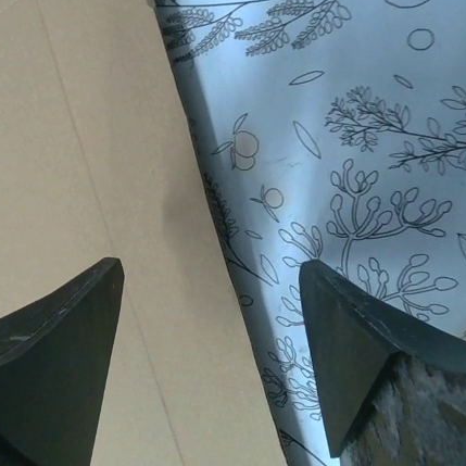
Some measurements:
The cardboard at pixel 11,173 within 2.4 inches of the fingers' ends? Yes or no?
no
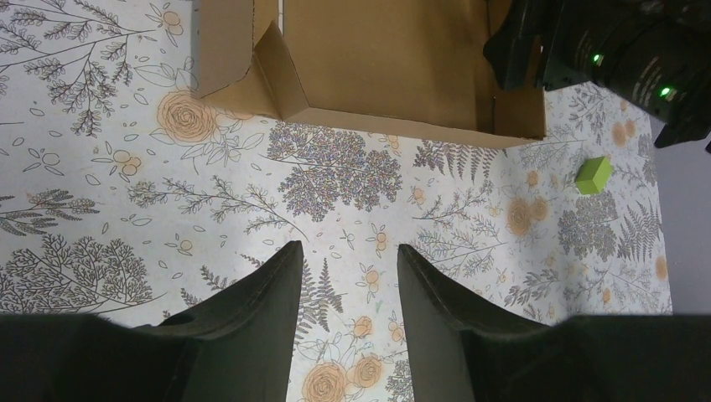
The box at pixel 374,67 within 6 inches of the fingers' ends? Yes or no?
no
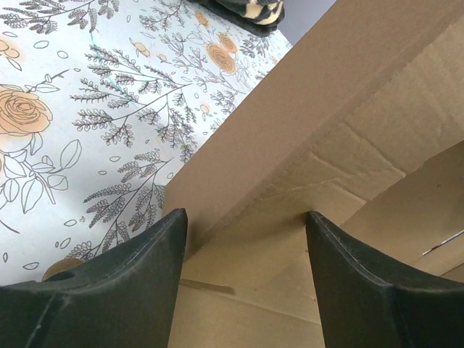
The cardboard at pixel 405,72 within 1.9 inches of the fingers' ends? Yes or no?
no
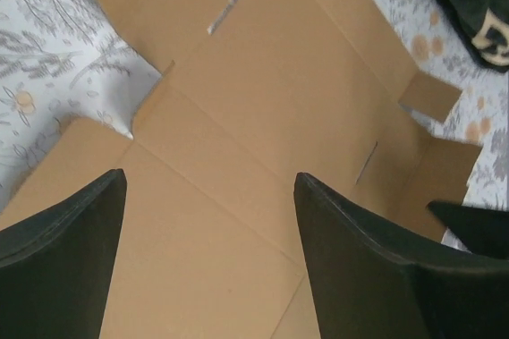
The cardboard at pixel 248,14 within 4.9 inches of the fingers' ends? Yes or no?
no
